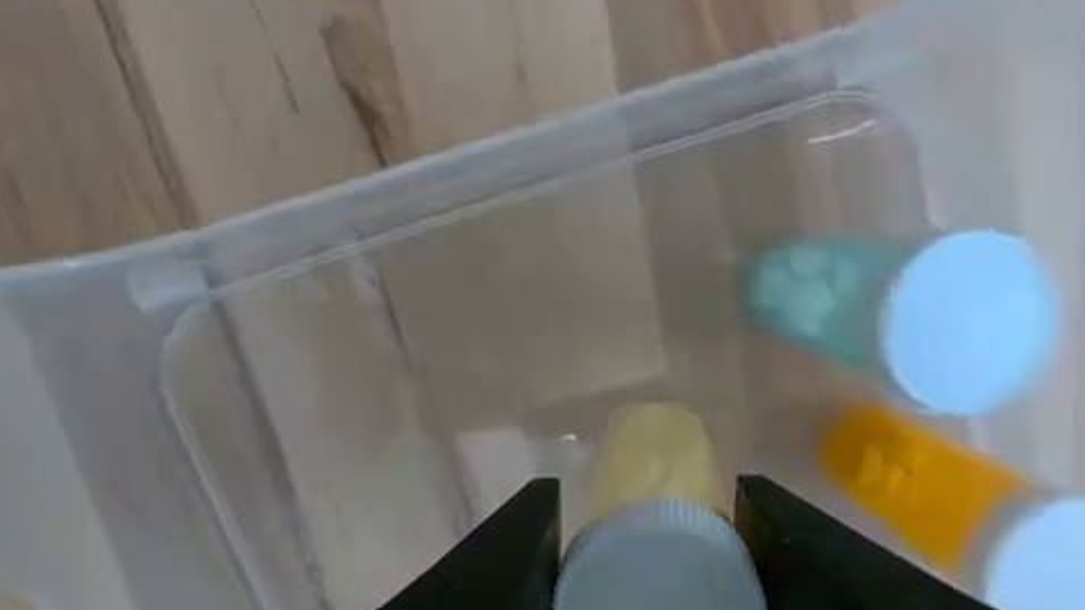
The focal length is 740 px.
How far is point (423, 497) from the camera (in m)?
0.168
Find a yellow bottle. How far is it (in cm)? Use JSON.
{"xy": [657, 586], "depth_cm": 8.4}
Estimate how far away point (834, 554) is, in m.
0.078
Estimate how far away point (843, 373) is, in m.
0.173
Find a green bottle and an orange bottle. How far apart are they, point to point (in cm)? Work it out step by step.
Green bottle: pixel (902, 314), depth ≈ 10.1 cm
Orange bottle: pixel (972, 518), depth ≈ 11.9 cm
Difference in the image plane ≈ 3.7 cm
Depth difference = 11.9 - 10.1 = 1.8 cm
Straight-line distance = sqrt(difference in the image plane^2 + depth difference^2) = sqrt(3.7^2 + 1.8^2) = 4.1 cm
